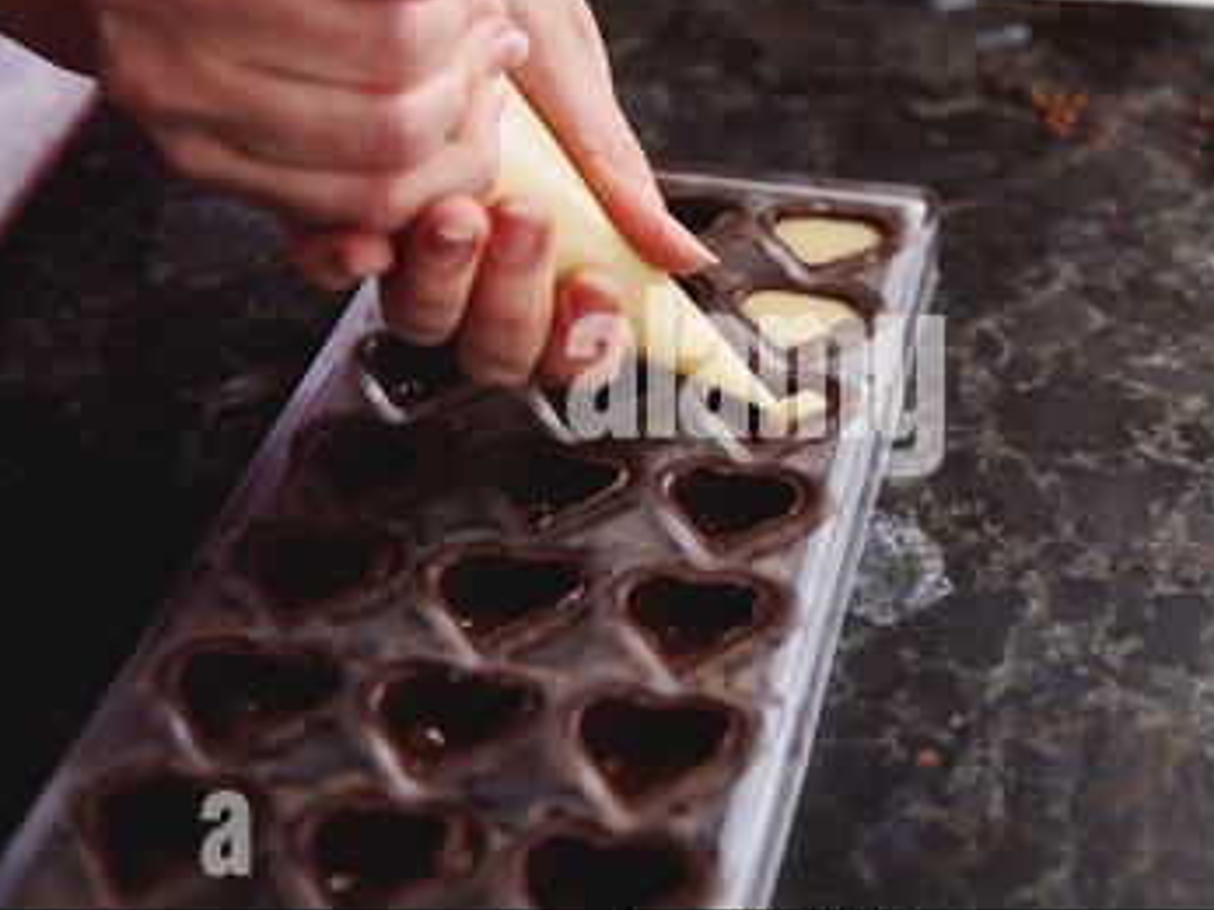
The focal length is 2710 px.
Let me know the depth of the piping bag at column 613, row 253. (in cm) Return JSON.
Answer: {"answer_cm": 54.0}
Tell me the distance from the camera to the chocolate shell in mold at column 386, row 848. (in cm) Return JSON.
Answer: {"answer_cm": 48.8}
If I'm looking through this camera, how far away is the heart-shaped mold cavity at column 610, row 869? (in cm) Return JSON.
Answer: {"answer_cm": 48.5}
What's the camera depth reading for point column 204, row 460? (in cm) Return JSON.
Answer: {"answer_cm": 58.6}
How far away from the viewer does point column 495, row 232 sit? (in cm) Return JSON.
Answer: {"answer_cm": 50.8}
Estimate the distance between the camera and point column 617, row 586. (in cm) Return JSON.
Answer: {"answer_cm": 52.6}
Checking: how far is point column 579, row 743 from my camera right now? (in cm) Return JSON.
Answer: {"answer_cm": 49.7}
